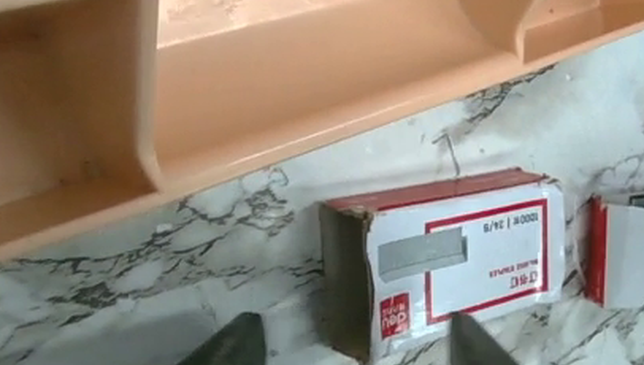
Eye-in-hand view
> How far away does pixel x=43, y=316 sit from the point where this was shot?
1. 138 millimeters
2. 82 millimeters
1
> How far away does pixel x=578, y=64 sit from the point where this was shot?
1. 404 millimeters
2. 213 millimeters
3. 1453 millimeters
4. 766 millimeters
2
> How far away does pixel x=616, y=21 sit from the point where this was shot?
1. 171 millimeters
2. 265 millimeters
1
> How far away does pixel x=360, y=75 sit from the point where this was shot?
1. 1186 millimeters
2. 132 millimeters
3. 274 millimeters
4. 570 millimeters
2
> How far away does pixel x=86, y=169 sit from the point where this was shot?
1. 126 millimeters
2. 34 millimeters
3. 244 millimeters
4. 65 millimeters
1
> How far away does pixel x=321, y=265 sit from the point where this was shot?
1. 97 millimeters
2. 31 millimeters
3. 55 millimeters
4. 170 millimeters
4
